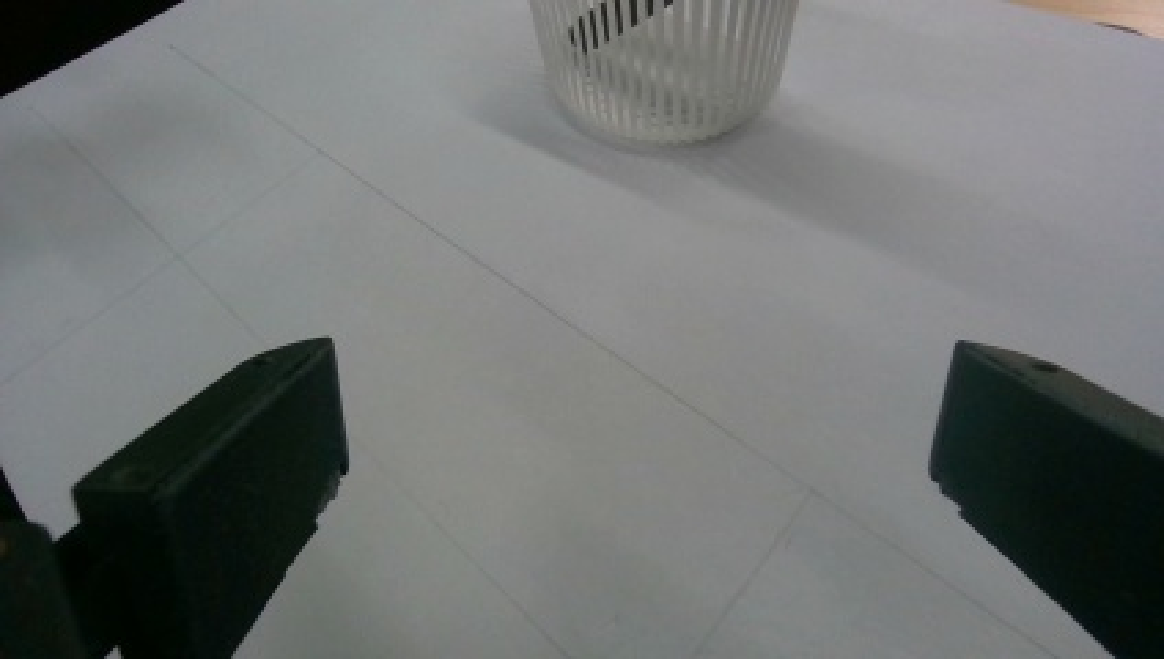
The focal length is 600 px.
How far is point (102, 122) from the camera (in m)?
0.379
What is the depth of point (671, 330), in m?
0.243
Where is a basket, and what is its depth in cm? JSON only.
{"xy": [665, 75], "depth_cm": 26.0}
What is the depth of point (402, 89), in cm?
35.7
